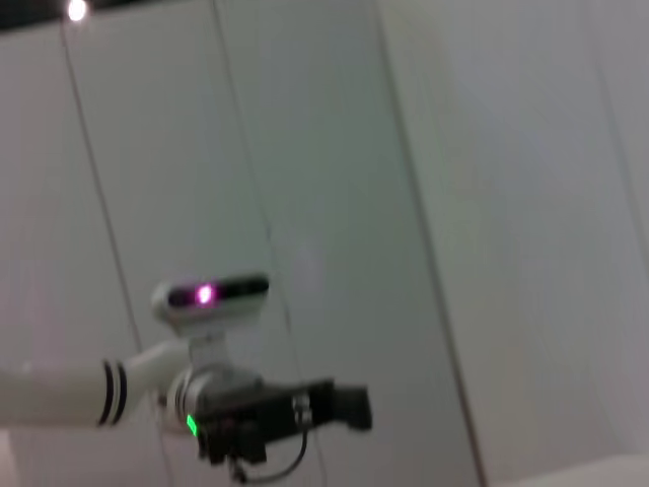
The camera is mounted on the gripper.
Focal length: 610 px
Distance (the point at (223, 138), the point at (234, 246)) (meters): 0.26
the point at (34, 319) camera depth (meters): 1.46
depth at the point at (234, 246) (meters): 1.46
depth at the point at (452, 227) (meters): 1.23
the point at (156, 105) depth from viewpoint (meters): 1.46
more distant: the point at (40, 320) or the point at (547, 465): point at (40, 320)
